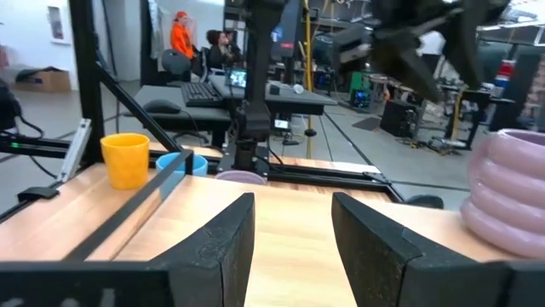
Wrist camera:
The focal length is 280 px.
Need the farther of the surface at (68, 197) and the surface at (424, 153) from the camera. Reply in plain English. It's the surface at (424, 153).
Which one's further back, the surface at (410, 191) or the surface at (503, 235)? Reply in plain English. The surface at (410, 191) is further away.
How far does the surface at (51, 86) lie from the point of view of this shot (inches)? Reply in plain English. Approximately 157.9 in.
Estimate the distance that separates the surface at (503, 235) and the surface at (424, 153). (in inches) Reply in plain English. About 154.4 in, straight-line.
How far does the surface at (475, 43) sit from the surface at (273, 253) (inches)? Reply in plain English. Close to 11.1 in.
